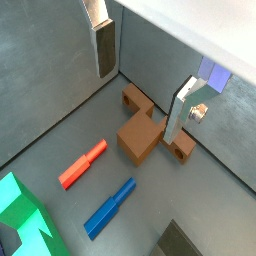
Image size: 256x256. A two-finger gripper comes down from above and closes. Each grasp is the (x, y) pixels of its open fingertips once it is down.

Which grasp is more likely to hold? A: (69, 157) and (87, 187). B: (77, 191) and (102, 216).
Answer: A

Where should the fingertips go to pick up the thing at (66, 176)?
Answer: [[80, 156], [91, 174]]

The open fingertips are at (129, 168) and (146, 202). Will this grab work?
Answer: No

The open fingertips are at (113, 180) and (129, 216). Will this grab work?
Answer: Yes

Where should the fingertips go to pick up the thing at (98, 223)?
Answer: [[105, 194], [120, 220]]

